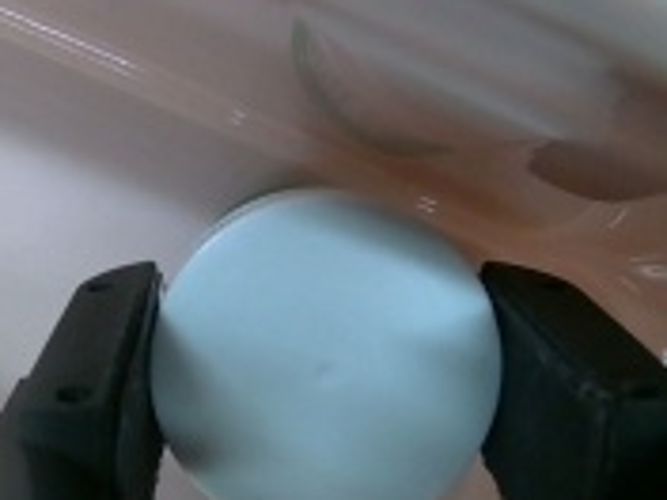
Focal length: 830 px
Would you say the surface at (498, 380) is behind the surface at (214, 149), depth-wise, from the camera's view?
No.
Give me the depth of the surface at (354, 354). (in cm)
~9.2 cm.
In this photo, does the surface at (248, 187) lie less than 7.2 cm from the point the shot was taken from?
No.
